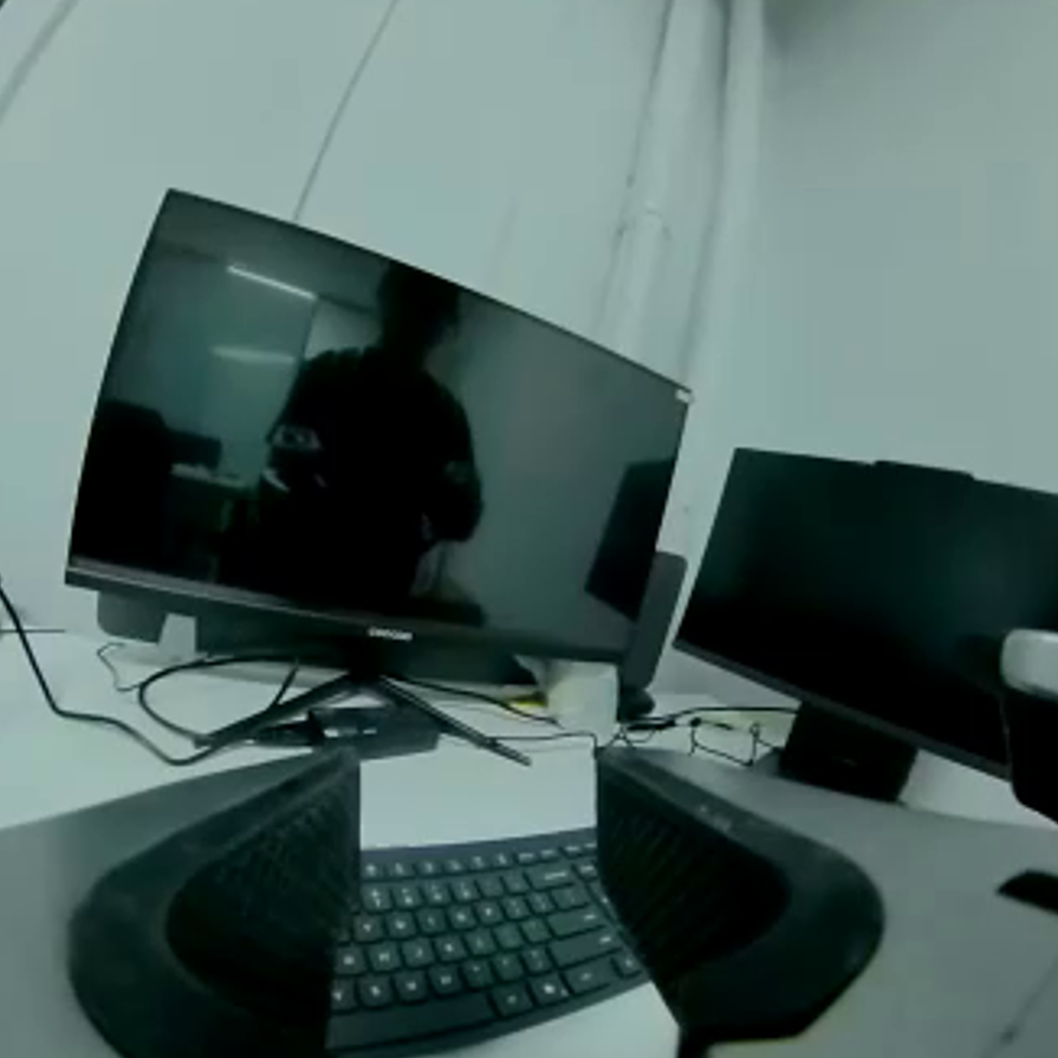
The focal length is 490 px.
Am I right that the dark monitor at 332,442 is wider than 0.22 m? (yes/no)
Yes.
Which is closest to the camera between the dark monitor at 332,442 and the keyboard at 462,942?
keyboard
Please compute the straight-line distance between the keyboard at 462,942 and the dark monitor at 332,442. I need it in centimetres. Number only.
39.1
